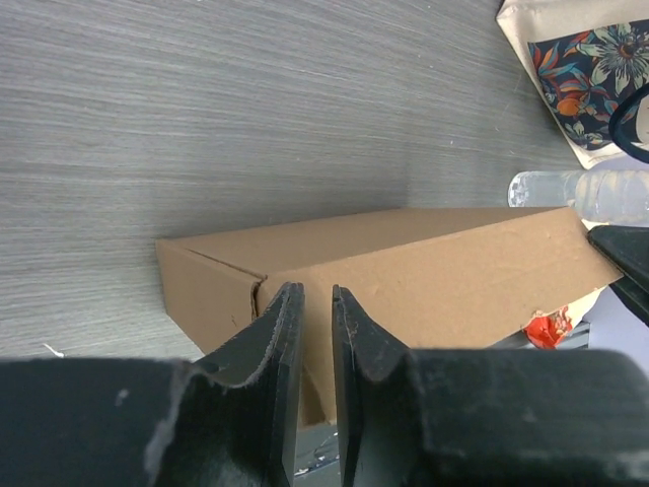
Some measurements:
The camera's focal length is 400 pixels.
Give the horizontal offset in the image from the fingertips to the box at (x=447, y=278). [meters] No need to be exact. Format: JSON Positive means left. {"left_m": -0.07}
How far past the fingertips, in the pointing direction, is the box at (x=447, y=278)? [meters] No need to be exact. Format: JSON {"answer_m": 0.04}
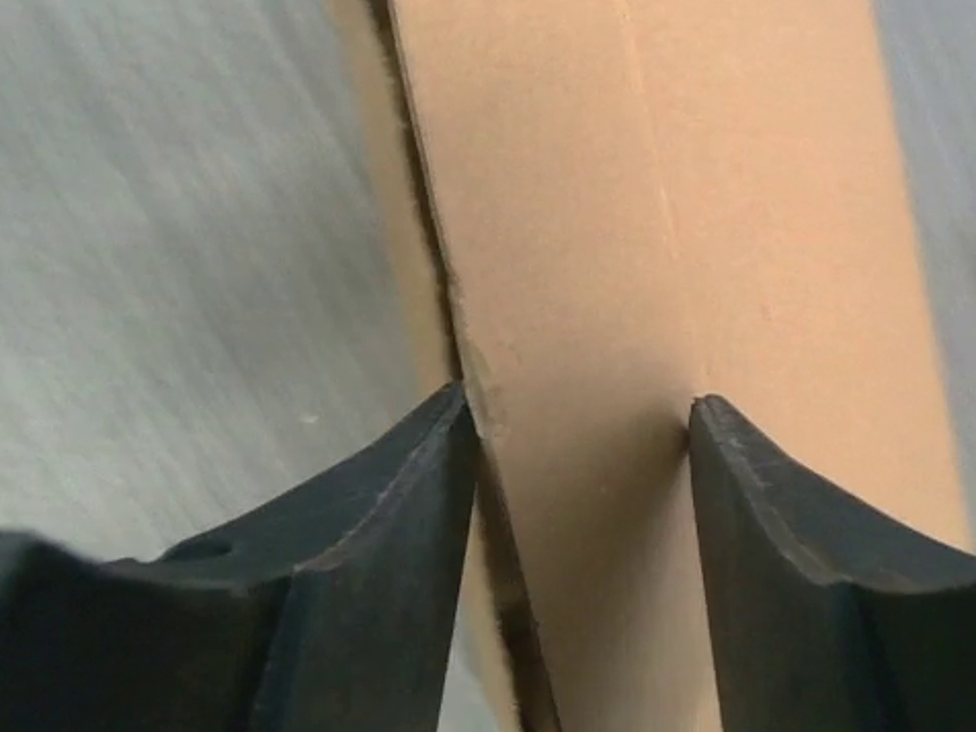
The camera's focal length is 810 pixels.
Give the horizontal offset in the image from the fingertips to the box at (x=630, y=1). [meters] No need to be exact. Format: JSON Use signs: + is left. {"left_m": -0.01}
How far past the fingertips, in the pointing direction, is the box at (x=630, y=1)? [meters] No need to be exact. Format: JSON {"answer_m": 0.07}
